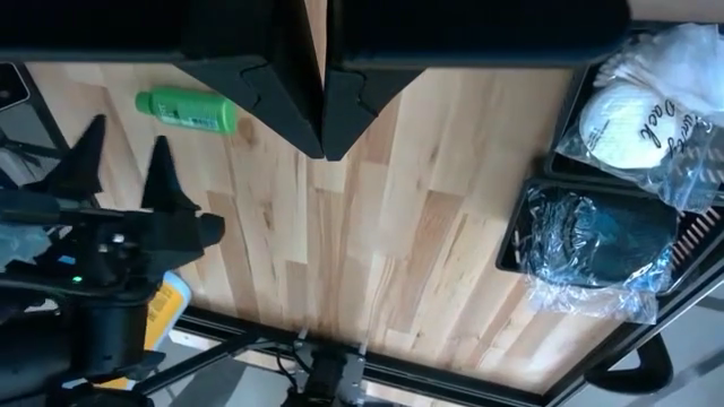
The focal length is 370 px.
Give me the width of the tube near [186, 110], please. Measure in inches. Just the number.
1.5

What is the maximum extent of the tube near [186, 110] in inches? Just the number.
4.2

